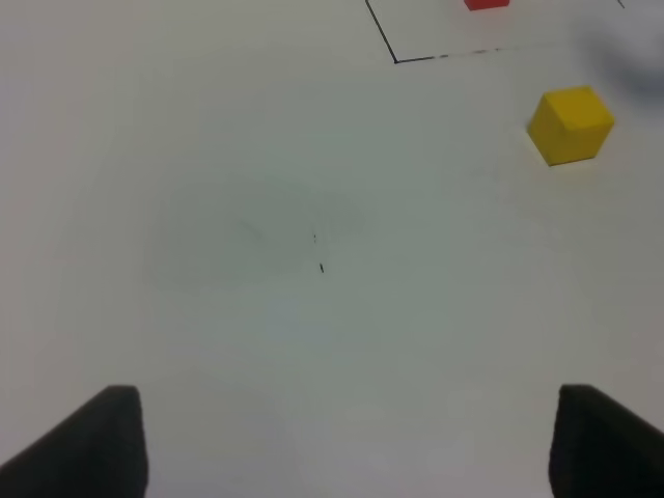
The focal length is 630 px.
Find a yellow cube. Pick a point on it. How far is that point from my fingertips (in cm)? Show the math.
Where the fingertips would meet: at (354, 406), depth ≈ 12.4 cm
Yellow cube: at (571, 125), depth ≈ 44.4 cm
Ahead = object depth − fingertip depth = 44.4 − 12.4 = 32.0 cm
Right of the fingertips ≈ 16.0 cm
Down from the fingertips ≈ -12.0 cm
Distance = √(ahead² + right² + down²) = √(32.0² + 16.0² + (-12.0)²) = 37.7 cm
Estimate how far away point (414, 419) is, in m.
0.354
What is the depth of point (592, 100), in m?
0.459
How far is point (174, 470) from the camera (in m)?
0.332
